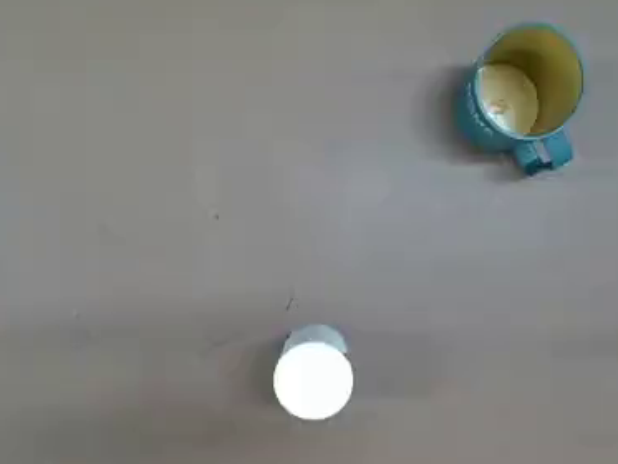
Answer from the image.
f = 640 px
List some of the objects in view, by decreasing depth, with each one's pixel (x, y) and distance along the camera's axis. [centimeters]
1. blue mug: [542, 53]; 50.2 cm
2. white cylinder: [313, 372]; 46.1 cm

